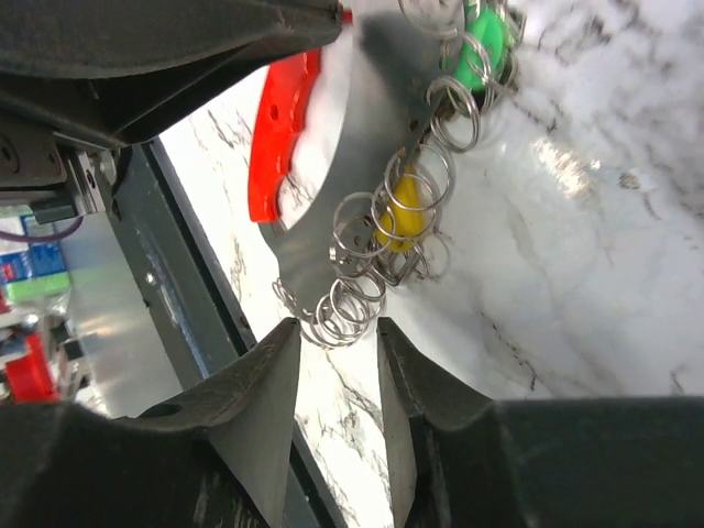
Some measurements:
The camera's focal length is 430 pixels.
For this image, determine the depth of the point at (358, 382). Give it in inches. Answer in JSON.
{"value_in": 8.1}
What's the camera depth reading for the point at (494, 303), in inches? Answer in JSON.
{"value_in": 5.6}
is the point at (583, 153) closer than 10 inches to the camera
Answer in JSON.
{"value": true}
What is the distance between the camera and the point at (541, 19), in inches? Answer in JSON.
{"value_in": 4.4}
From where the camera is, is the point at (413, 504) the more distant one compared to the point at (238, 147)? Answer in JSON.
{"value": false}
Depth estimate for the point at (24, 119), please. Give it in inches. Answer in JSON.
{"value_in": 3.4}
